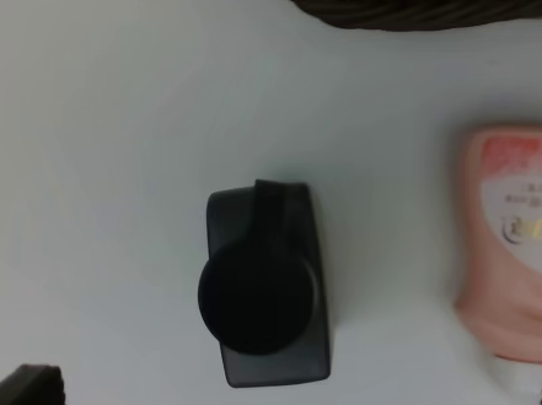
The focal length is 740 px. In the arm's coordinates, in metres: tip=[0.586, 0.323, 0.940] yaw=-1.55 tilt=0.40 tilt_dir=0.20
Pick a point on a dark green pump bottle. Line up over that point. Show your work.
Dark green pump bottle: pixel (266, 289)
Going straight down, the gripper lands at: (316, 312)
Offset right in the image ≈ -0.014 m
Offset up in the image ≈ 0.006 m
Image right, in the arm's axes = (cos(yaw), sin(yaw)) = (cos(-1.55), sin(-1.55)) = (0.021, -1.000)
Image up, in the arm's axes = (-sin(yaw), cos(yaw)) = (1.000, 0.021)
Move = offset right * image right + offset up * image up = -0.014 * (0.021, -1.000) + 0.006 * (1.000, 0.021) = (0.006, 0.014) m
New position = tip + move = (0.586, 0.323) + (0.006, 0.014) = (0.592, 0.337) m
Distance to move = sqrt(0.006^2 + 0.014^2) = 0.015 m
Lined up to begin with (within 0.02 m)? 0.015 < 0.02, so yes
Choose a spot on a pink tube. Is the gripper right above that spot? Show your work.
Pink tube: pixel (526, 236)
Going straight down, the gripper lands at: (316, 312)
Offset right in the image ≈ 0.079 m
Offset up in the image ≈ 0.014 m
Image right, in the arm's axes = (cos(yaw), sin(yaw)) = (cos(-1.55), sin(-1.55)) = (0.021, -1.000)
Image up, in the arm's axes = (-sin(yaw), cos(yaw)) = (1.000, 0.021)
Move = offset right * image right + offset up * image up = 0.079 * (0.021, -1.000) + 0.014 * (1.000, 0.021) = (0.016, -0.079) m
New position = tip + move = (0.586, 0.323) + (0.016, -0.079) = (0.602, 0.244) m
Distance to move = sqrt(0.016^2 + (-0.079)^2) = 0.081 m
Lined up (within 0.02 m)? 0.081 >= 0.02, so no
